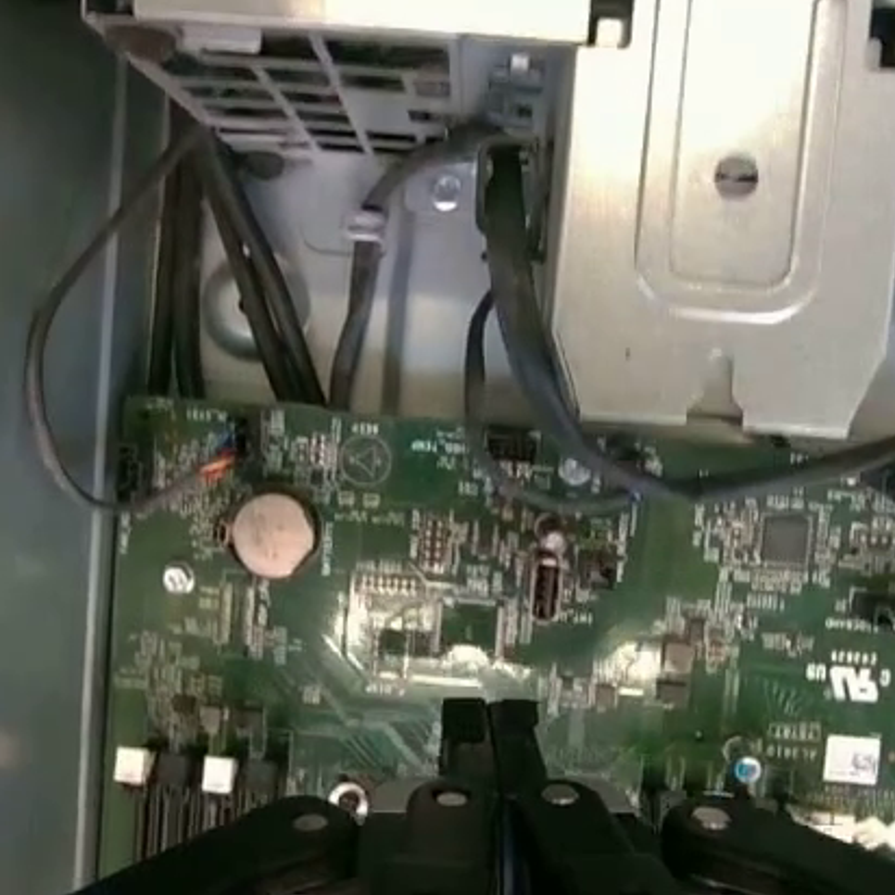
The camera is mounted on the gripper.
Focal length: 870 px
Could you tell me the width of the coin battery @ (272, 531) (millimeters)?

21 mm

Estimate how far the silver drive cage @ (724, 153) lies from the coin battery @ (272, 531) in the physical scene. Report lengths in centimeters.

13.2 cm

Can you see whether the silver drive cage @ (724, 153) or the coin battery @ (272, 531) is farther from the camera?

the coin battery

